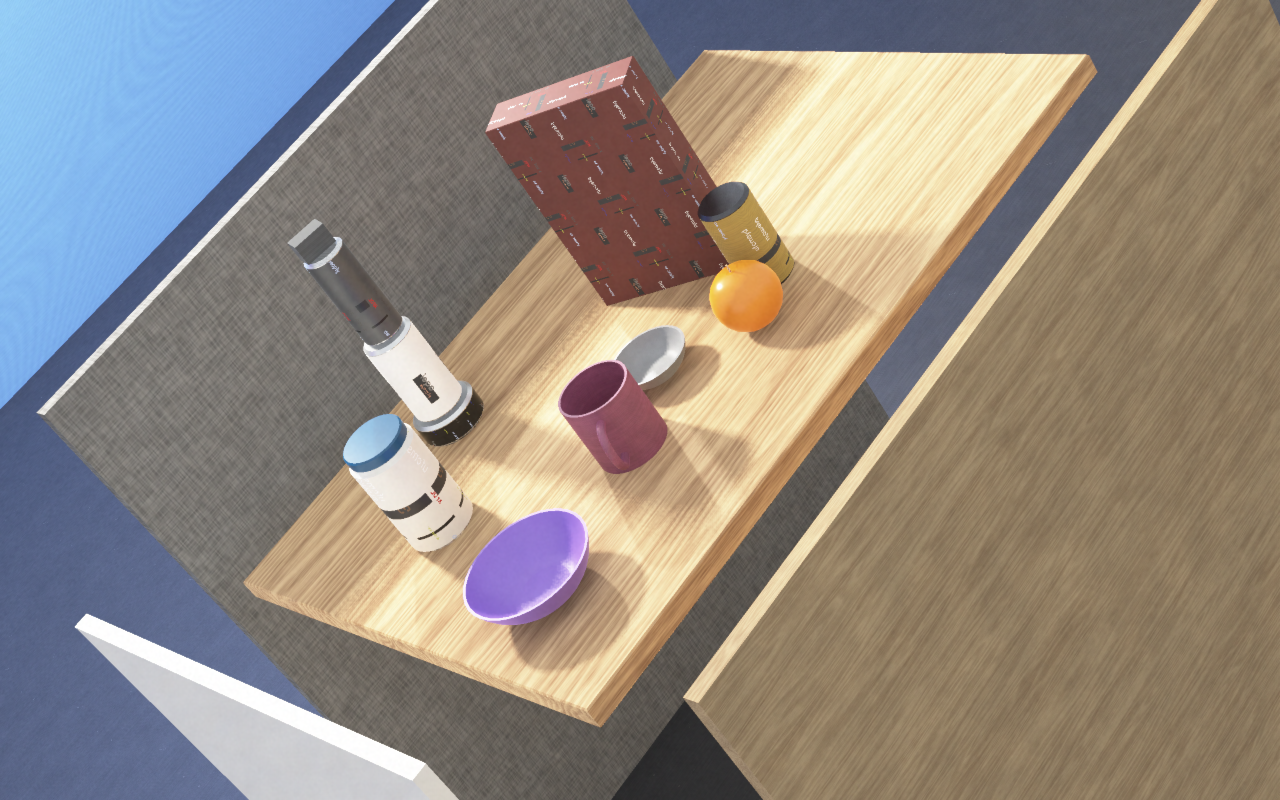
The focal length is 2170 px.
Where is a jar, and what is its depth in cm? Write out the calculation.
Location: (407, 483)
Endpoints: (361, 426), (454, 540)
Size in the image = sqrt((454 - 361)^2 + (540 - 426)^2) = 147 px
Physical size ≈ 16.8 cm
Depth = focal length * physical size / size in the image = 2170 * 16.8 / 147 = 248.0 cm
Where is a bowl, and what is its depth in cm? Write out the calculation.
Location: (528, 568)
Endpoints: (480, 618), (581, 518)
Size in the image = sqrt((581 - 480)^2 + (618 - 518)^2) = 142 px
Physical size ≈ 15.0 cm
Depth = focal length * physical size / size in the image = 2170 * 15.0 / 142 = 229.2 cm
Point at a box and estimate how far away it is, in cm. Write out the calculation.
Location: (612, 179)
Endpoints: (552, 84), (680, 284)
Size in the image = sqrt((680 - 552)^2 + (284 - 84)^2) = 237 px
Physical size ≈ 29.2 cm
Depth = focal length * physical size / size in the image = 2170 * 29.2 / 237 = 267.4 cm
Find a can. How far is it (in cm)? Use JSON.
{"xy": [355, 294], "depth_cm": 249.9}
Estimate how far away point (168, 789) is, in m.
3.83
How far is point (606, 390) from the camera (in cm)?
242.6
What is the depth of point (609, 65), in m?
2.46
